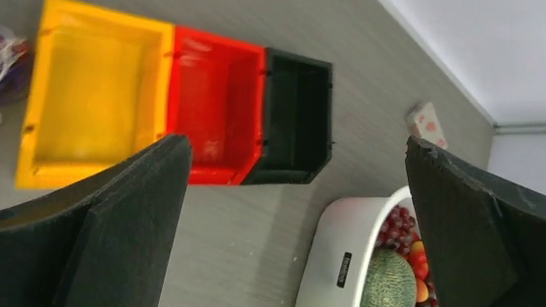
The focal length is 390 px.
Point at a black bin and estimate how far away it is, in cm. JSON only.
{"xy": [299, 80], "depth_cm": 61.2}
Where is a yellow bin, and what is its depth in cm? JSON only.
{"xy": [103, 60], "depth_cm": 44.3}
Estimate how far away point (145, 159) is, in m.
0.12
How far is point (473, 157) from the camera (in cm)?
96.3
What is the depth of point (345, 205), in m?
0.60
